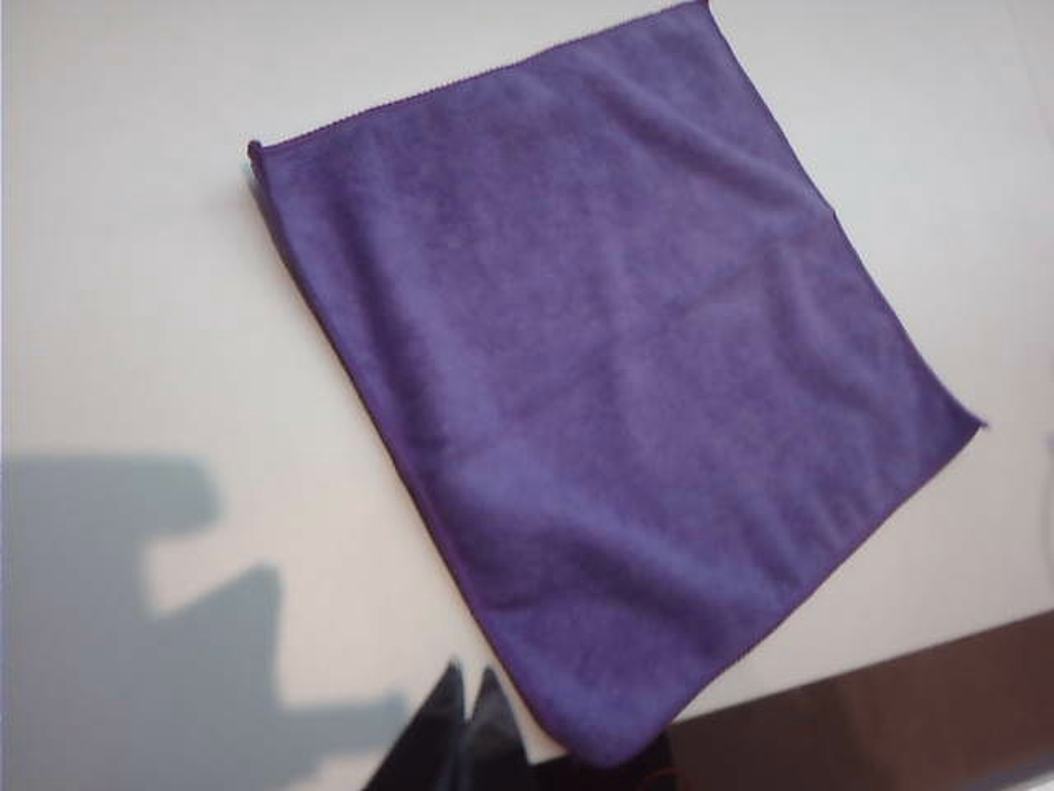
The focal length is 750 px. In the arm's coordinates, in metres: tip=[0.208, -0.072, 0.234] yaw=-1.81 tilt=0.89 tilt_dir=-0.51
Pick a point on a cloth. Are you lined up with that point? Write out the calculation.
Cloth: pixel (649, 396)
Spot straight below the gripper: (329, 668)
Error right in the image: about 0.136 m
Error up in the image: about 0.128 m
Image right, in the arm's axes = (cos(yaw), sin(yaw)) = (cos(-1.81), sin(-1.81)) = (-0.237, -0.972)
Image up, in the arm's axes = (-sin(yaw), cos(yaw)) = (0.972, -0.237)
Move = error right * image right + error up * image up = 0.136 * (-0.237, -0.972) + 0.128 * (0.972, -0.237) = (0.092, -0.163) m
Target = tip + move = (0.208, -0.072) + (0.092, -0.163) = (0.300, -0.235) m
Length of the move = sqrt(0.092^2 + (-0.163)^2) = 0.187 m
Lined up (within 0.02 m)? 0.187 >= 0.02, so no
